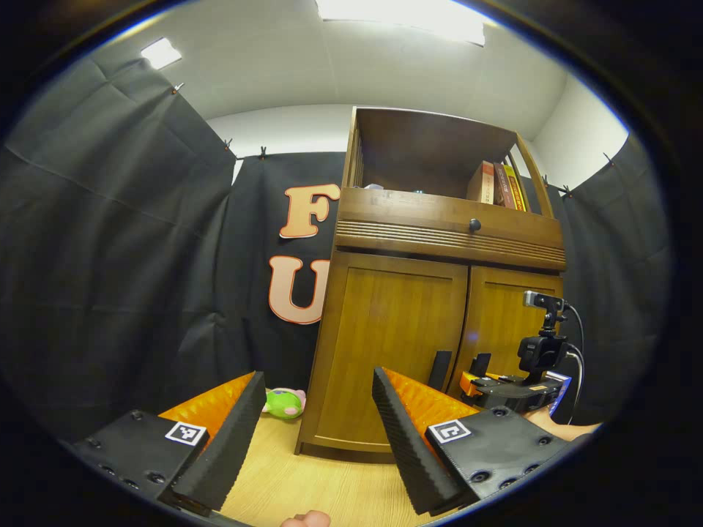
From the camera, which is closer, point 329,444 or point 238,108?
point 329,444

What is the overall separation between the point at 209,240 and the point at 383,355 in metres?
0.98

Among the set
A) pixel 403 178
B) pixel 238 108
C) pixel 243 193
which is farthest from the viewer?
pixel 238 108

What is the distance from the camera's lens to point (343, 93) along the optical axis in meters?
1.77

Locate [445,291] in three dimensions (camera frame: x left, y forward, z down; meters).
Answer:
(-0.198, 0.459, 0.065)

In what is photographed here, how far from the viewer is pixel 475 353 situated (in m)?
0.42

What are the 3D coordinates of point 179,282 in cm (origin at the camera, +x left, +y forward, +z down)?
(72.5, 79.4, 9.2)

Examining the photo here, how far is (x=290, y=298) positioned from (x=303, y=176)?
74.9 centimetres

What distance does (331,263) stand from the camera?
500 millimetres

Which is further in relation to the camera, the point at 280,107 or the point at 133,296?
the point at 280,107

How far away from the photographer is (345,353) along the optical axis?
45.1cm

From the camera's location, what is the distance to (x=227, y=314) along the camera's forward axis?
1.00 m

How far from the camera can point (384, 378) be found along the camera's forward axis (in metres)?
0.13

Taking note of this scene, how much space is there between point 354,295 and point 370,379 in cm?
20.6

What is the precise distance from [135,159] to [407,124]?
1022mm

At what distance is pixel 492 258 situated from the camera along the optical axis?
44.5 cm

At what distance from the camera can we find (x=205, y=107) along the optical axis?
173.1 centimetres

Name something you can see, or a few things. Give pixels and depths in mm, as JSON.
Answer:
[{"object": "brown wooden double-door shoe cabinet", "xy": [434, 293], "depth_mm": 462}]
